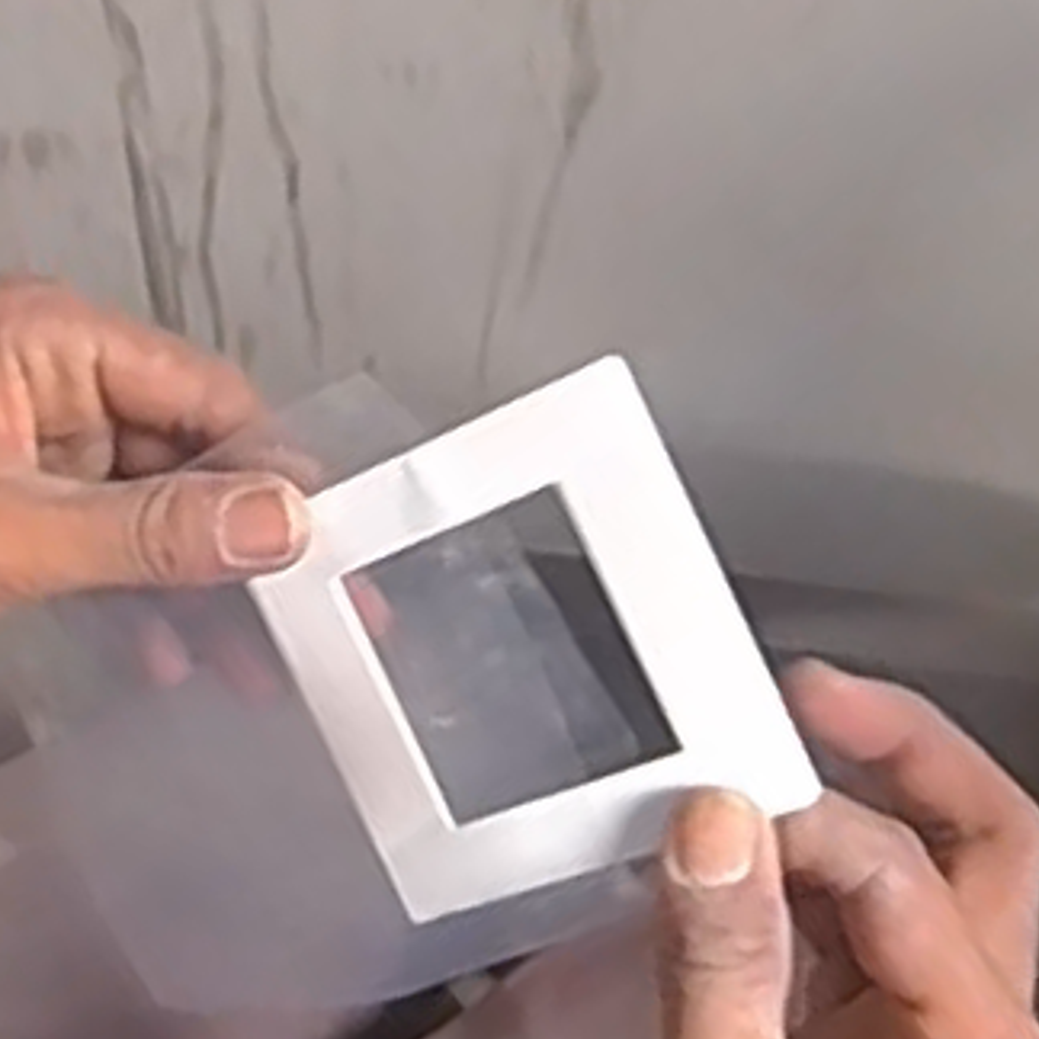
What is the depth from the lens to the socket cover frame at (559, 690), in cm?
34.2
